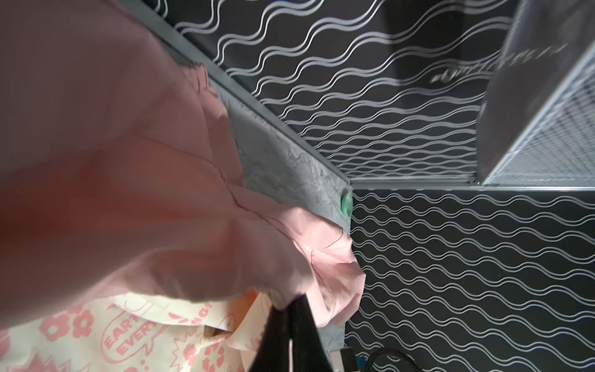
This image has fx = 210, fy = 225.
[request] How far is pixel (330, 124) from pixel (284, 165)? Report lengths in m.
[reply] 0.133
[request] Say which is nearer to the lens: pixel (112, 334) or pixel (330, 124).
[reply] pixel (112, 334)
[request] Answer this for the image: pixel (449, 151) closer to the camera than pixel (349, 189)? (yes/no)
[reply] yes
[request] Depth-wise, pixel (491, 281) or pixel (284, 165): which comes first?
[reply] pixel (284, 165)
